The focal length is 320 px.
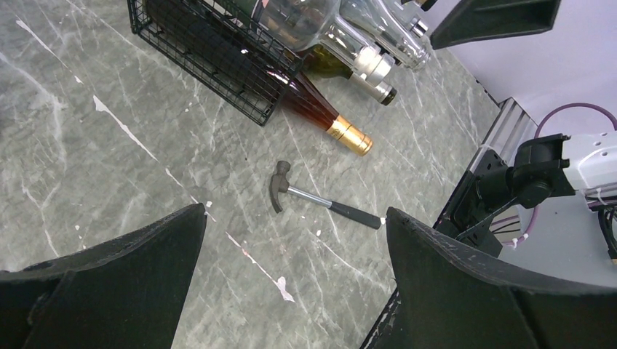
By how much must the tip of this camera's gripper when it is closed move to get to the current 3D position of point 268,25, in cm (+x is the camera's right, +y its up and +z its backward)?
(-3.0, 15.6, -13.7)

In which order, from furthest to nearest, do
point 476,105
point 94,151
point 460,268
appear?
point 476,105, point 94,151, point 460,268

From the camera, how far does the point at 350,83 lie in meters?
0.516

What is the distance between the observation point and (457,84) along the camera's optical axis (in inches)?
25.12

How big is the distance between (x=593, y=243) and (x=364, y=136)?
0.614 meters

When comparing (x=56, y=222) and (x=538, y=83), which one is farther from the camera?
(x=538, y=83)

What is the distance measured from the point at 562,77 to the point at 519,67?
79mm

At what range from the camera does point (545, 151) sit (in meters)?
0.443

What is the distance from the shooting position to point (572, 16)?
0.553m

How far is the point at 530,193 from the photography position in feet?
1.493

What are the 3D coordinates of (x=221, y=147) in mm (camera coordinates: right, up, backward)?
(-108, 37, -393)

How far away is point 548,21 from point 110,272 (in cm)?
29.5

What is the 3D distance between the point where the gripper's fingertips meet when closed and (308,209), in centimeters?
26.8

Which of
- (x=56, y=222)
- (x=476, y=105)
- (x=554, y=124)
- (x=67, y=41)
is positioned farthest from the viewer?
(x=554, y=124)

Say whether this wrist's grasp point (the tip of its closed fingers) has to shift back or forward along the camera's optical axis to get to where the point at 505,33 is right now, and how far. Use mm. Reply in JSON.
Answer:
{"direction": "forward", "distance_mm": 83}

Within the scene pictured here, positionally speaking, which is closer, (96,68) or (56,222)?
(56,222)

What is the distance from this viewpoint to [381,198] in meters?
0.470

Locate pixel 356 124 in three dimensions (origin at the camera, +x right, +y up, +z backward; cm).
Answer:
(7.6, 8.1, -49.4)

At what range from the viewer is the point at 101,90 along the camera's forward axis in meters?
0.355

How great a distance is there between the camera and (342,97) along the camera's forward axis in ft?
1.642

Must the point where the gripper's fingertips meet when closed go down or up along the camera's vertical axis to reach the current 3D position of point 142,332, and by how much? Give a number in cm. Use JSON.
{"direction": "down", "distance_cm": 3.0}

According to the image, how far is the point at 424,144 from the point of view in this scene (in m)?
0.543

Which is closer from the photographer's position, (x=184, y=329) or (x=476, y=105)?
(x=184, y=329)

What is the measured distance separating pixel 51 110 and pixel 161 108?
4.25 inches

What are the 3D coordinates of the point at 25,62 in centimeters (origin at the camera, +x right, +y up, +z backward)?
(-30.2, 12.2, -33.3)

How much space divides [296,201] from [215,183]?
10.5 cm

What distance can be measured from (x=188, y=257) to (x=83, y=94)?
322 mm
